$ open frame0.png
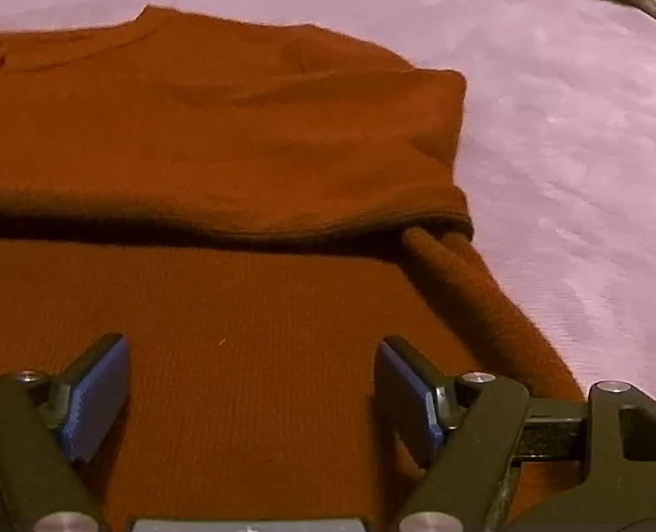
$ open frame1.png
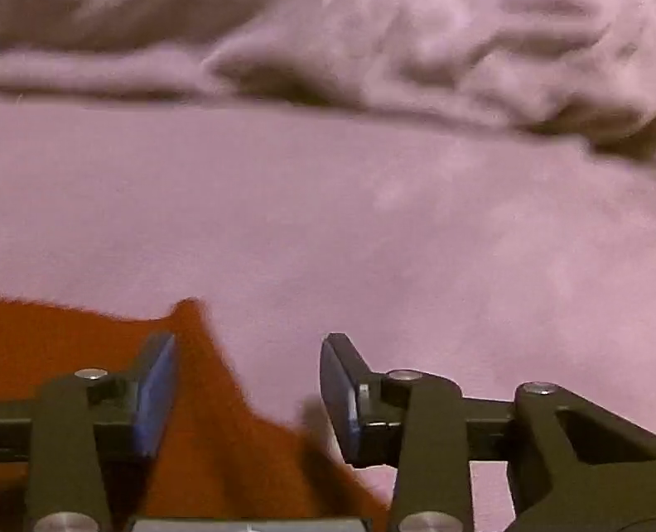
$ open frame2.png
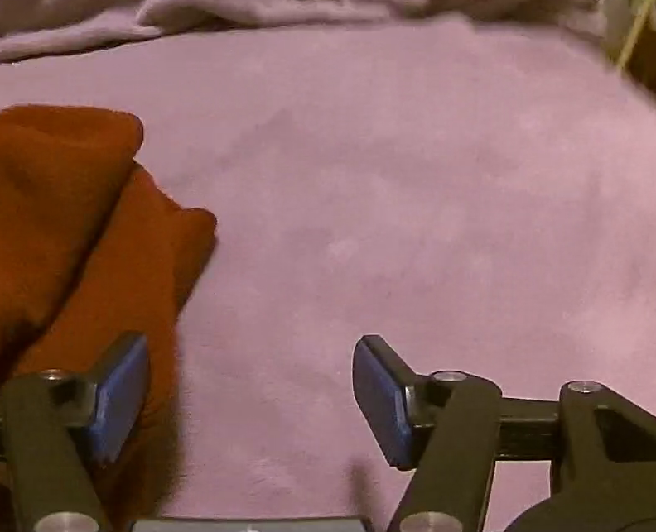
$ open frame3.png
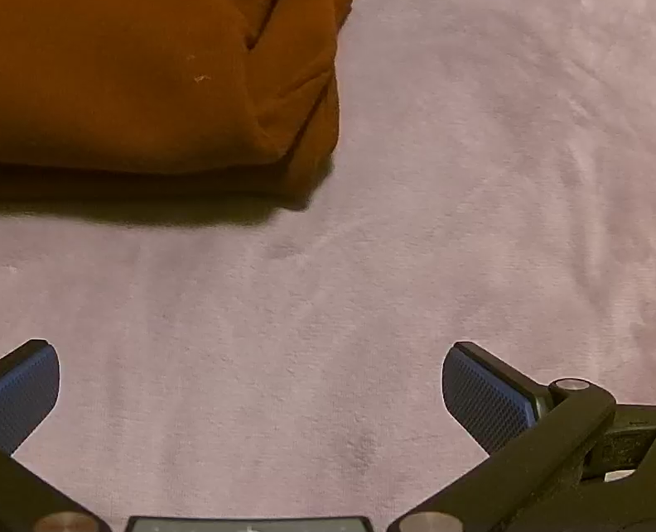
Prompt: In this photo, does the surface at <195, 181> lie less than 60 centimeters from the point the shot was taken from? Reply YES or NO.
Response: YES

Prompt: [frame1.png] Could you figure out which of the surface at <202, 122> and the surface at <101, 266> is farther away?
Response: surface at <202, 122>

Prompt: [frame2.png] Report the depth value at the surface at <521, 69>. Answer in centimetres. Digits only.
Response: 45.4

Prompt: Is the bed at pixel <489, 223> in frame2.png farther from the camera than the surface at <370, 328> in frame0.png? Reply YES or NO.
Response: YES

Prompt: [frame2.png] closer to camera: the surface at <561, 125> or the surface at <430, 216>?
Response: surface at <430, 216>

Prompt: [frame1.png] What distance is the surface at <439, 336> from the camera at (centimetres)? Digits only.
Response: 21.3

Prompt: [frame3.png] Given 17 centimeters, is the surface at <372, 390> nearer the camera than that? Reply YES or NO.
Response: NO

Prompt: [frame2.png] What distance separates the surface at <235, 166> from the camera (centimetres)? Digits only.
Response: 30.0

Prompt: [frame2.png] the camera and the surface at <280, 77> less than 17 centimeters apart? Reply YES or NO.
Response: NO

